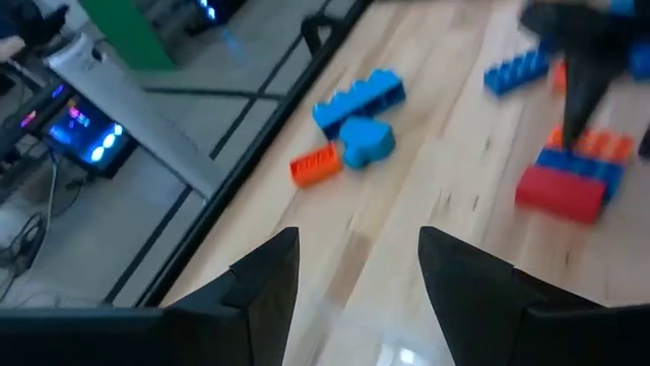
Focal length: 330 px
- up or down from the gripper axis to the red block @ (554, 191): down
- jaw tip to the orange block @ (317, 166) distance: 31.5 centimetres
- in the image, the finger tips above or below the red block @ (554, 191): below
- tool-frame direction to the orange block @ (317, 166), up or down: down
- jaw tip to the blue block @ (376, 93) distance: 36.5 centimetres
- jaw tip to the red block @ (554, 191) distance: 25.4 centimetres
